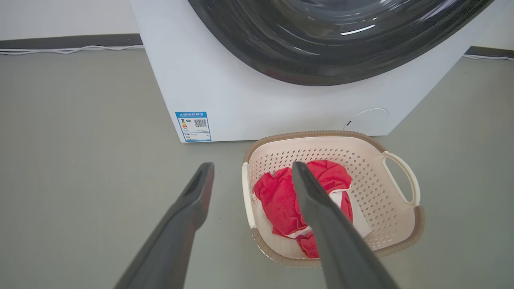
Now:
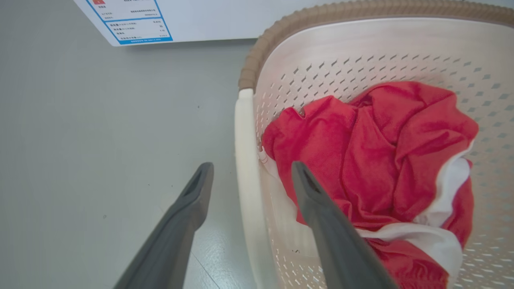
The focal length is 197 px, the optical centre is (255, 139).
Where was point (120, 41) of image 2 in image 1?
[186, 140]
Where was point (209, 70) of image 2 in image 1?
[228, 154]
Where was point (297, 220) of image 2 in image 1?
[272, 232]
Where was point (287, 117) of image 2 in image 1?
[267, 177]
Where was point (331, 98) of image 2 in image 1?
[287, 168]
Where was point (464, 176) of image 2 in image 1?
[340, 198]
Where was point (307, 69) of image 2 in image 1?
[272, 155]
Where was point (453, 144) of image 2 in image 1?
[336, 186]
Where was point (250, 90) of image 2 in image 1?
[247, 163]
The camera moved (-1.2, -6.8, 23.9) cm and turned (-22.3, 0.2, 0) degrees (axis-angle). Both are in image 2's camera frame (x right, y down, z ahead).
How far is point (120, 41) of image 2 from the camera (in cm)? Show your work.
Same point in image 1: (186, 140)
Lens distortion: small
With the camera's turn undone = (186, 140) rotated by (22.3, -0.2, 0) degrees = (180, 59)
Disparity in x = 180 - 120 = 60 px
Pixels from centre = 180 - 255 = -75 px
Depth = (focal length * move right - pixels from centre * move ahead) / disparity = (197 * (-1.2) - (-75) * 23.9) / 60 = (-236.4 - (-1792.5)) / 60 = 1556.1 / 60 = 25.9 cm
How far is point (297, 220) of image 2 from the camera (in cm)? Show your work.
Same point in image 1: (272, 232)
Lens distortion: small
With the camera's turn undone = (272, 232) rotated by (22.3, -0.2, 0) degrees = (270, 149)
Disparity in y = 149 - 220 = -71 px
Pixels from centre = 149 - 139 = 10 px
Depth = (focal length * move down - pixels from centre * move ahead) / disparity = (197 * (-6.8) - 10 * 23.9) / (-71) = (-1339.6 - 239) / (-71) = -1578.6 / (-71) = 22.2 cm
